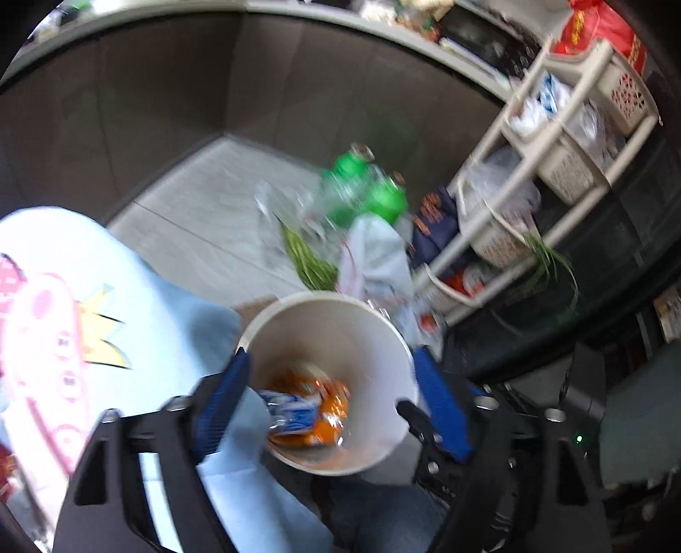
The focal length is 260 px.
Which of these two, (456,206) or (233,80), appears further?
(233,80)

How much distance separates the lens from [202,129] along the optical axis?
978 millimetres

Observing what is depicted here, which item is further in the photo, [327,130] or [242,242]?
[327,130]

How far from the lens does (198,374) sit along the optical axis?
5.20 inches

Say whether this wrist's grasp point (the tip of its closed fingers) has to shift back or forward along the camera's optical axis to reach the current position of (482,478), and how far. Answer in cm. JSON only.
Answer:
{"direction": "back", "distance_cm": 8.7}

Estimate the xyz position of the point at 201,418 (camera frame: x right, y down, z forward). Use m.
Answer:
(-0.042, 0.042, 0.067)

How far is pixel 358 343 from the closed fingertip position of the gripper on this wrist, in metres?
0.232

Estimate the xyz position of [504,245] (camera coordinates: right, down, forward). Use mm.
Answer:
(442, -106, 572)

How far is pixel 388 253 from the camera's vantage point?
0.775m

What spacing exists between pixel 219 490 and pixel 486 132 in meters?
1.170

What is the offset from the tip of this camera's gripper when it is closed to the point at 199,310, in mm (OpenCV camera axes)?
(-99, -17, 45)

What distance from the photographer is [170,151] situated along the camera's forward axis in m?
0.867

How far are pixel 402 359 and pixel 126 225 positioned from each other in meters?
1.042

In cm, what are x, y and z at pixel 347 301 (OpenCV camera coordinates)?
(1.6, 1.8, 30.4)

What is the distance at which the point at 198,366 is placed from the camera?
5.34 inches

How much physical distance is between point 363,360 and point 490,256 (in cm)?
50.2

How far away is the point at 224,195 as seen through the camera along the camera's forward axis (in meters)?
0.980

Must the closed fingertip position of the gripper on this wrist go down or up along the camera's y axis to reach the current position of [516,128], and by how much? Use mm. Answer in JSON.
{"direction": "up", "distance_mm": 411}

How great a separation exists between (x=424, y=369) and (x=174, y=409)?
0.097m

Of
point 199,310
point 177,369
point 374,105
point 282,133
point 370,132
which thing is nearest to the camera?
point 177,369

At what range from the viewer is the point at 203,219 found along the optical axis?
2.899ft

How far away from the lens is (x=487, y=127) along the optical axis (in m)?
0.746

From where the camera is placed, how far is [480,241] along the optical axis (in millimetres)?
608

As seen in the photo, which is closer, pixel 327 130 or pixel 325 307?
pixel 325 307

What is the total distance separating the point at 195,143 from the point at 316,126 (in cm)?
59.4

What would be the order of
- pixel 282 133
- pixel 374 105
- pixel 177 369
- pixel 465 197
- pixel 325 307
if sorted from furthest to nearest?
pixel 282 133 > pixel 374 105 > pixel 465 197 > pixel 325 307 > pixel 177 369

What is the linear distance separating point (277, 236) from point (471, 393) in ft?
2.781
